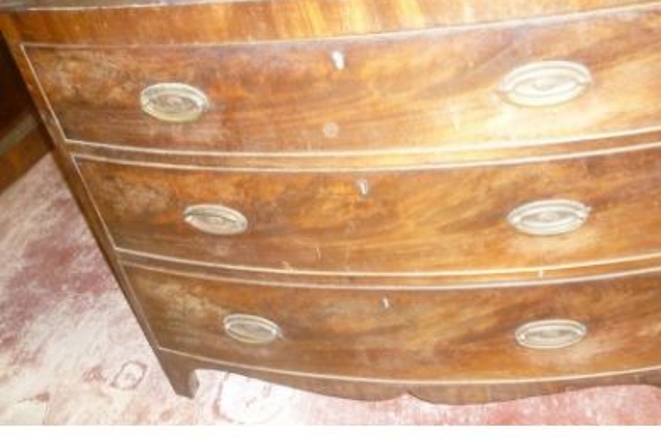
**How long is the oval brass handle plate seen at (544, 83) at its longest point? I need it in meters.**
Roughly 0.11 m.

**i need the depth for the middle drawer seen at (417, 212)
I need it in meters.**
Roughly 1.37 m.

